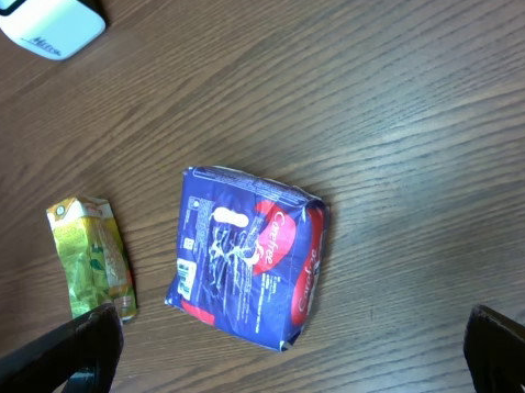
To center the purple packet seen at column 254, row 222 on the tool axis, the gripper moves 2.9 centimetres to the left and 6.2 centimetres down.
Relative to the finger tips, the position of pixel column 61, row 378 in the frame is lower.
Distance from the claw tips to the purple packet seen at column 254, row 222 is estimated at 18.1 centimetres.
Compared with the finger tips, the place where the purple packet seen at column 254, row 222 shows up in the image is higher.
